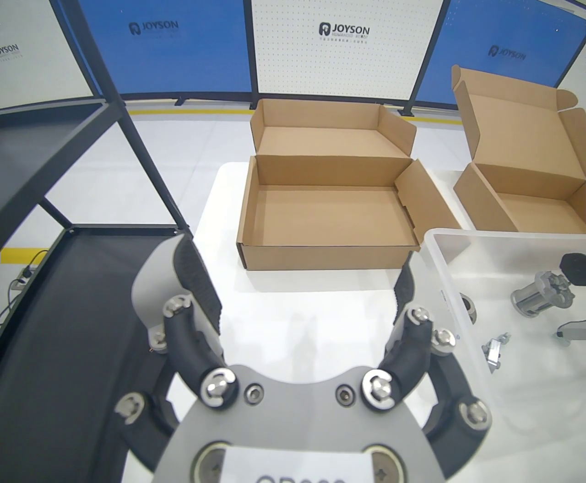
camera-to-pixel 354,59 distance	157.4 centimetres
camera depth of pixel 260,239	36.6 centimetres
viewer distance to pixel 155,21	132.6 centimetres
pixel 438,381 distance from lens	7.7 centimetres
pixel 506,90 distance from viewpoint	46.8 centimetres
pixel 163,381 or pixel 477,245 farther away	pixel 477,245
